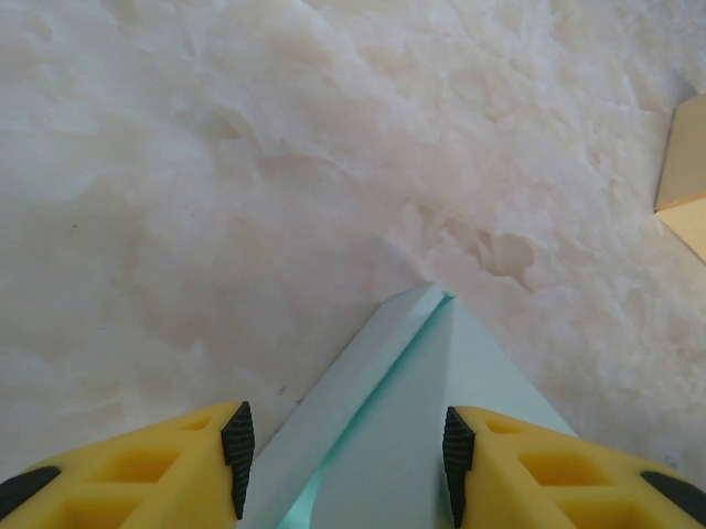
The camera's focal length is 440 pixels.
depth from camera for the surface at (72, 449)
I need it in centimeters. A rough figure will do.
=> ~13 cm
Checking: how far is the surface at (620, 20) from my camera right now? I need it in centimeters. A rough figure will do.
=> ~31 cm
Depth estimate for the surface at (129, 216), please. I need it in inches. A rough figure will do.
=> ~6 in
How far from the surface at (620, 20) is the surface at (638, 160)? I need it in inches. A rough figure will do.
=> ~4 in
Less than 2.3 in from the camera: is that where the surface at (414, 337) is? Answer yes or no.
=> no
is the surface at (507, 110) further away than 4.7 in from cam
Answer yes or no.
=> yes
